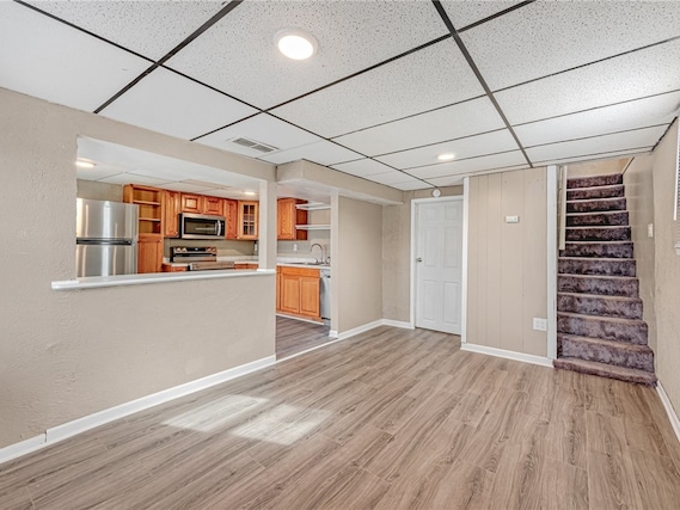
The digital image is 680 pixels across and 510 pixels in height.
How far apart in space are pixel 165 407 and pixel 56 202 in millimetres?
1711

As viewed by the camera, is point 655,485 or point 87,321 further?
point 87,321

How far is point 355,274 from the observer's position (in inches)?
190

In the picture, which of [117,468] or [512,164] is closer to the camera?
[117,468]

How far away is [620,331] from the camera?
10.9 feet

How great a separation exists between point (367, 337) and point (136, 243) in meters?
3.55

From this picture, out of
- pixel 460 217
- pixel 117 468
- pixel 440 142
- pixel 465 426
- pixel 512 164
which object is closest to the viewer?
pixel 117 468

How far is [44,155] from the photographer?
2.17 meters

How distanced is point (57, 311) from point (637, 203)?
18.7ft

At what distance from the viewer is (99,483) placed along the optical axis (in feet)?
5.98

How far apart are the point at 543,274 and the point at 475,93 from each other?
2.55 metres

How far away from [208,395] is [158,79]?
2444mm

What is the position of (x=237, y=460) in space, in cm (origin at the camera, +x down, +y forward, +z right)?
(127, 199, -63)

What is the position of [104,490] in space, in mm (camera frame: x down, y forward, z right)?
(1265, 1770, -1257)

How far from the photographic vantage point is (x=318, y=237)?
20.8 feet

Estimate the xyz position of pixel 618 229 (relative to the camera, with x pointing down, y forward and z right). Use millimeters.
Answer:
(-337, 4086, 3757)

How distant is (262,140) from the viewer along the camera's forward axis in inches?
110

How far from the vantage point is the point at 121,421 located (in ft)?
7.98

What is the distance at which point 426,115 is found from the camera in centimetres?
219

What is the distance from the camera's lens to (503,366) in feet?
11.5

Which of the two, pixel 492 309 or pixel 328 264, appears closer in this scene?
pixel 492 309

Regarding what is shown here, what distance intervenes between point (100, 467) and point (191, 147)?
242 cm

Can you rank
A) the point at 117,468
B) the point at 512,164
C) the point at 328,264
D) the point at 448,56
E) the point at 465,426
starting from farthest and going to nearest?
the point at 328,264 > the point at 512,164 > the point at 465,426 > the point at 117,468 > the point at 448,56
